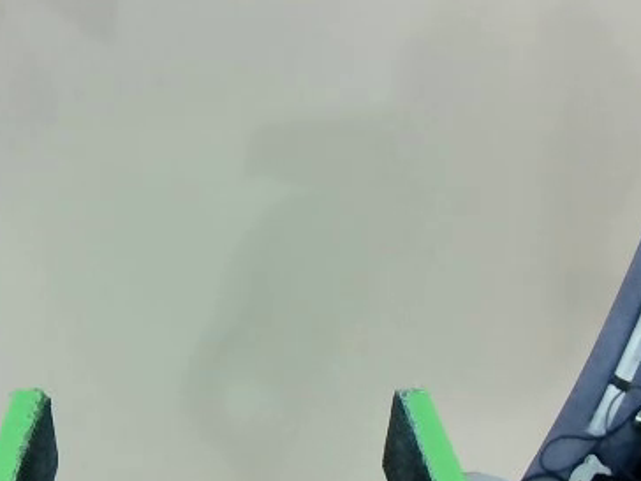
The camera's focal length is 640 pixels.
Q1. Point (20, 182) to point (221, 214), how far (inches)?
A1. 4.3 inches.

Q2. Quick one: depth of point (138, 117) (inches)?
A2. 12.5 inches.

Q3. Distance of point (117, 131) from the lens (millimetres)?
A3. 315 millimetres.

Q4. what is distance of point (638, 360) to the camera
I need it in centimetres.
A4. 139.6 centimetres.

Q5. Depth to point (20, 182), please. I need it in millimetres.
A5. 309 millimetres.

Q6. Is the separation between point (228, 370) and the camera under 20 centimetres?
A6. No.

